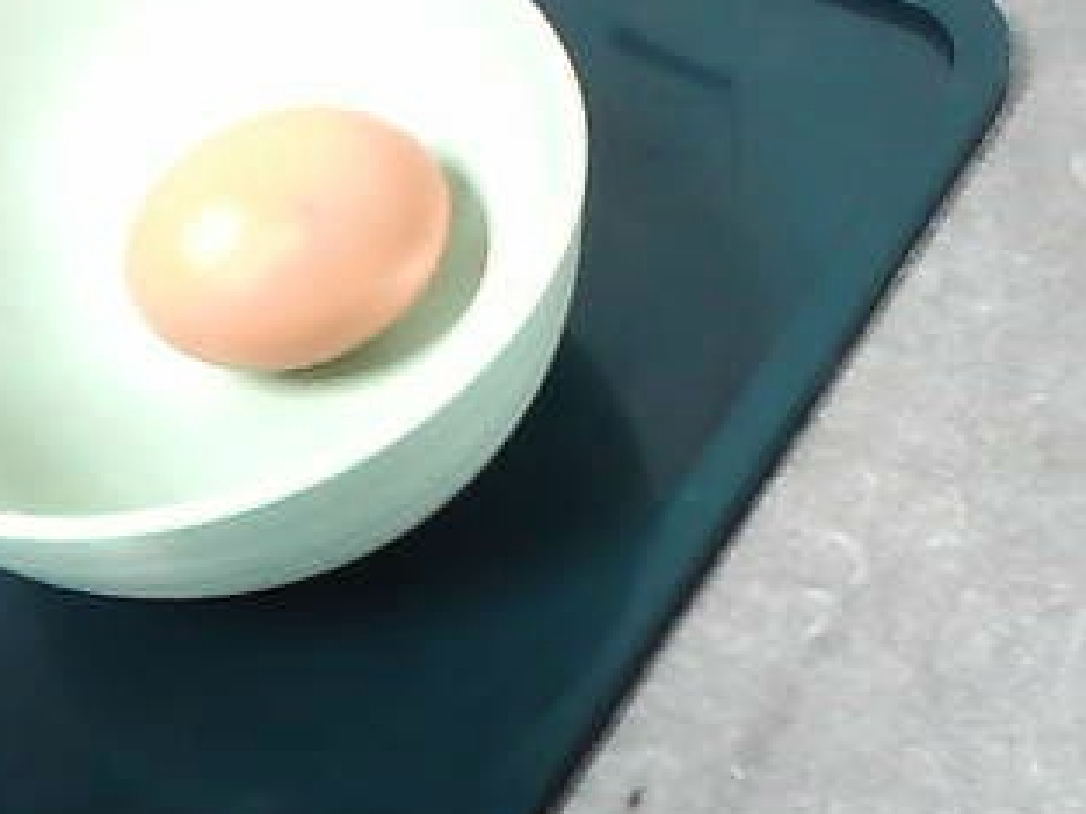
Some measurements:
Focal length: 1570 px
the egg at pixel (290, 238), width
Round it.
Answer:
6 cm.
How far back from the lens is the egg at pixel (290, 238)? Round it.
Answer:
27 cm.
